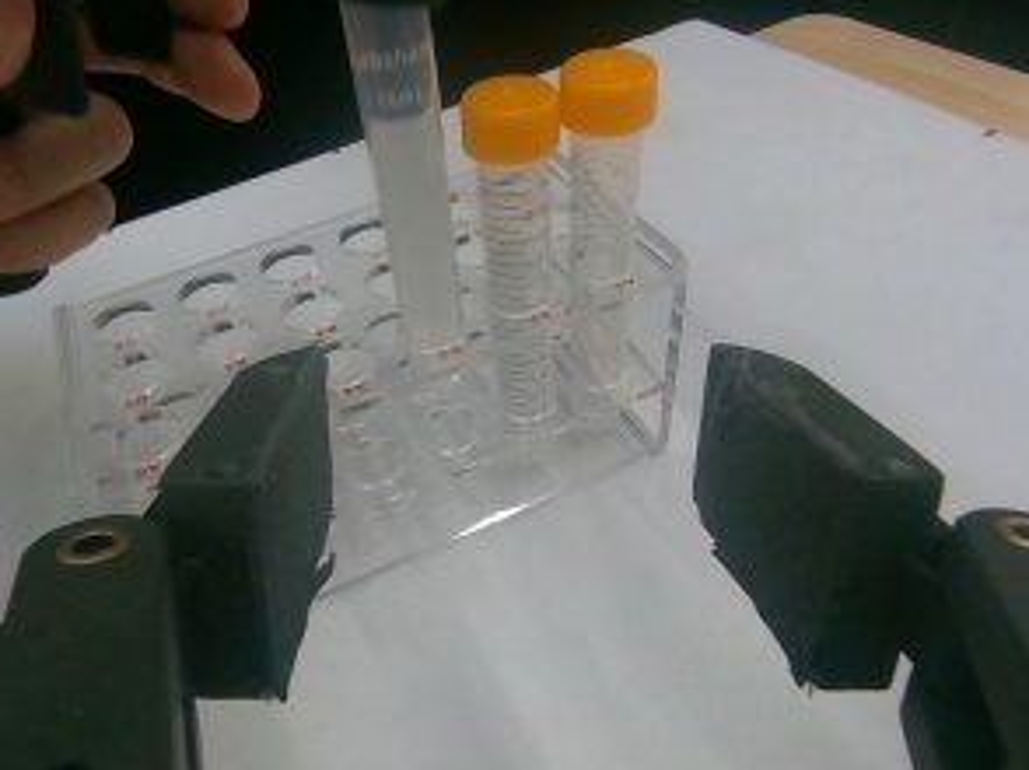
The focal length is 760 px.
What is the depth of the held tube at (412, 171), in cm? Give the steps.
Actual span ≈ 1.5 cm
Endpoints: (375, 177), (445, 166)
Span in pixels = √((445 - 375)² + (177 - 166)²) = 71 px
Depth = focal length · actual span / span in pixels = 760 · 1.5 / 71 = 16.1 cm
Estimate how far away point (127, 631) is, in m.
0.059
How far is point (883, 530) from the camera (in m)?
0.076
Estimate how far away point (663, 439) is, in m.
0.236
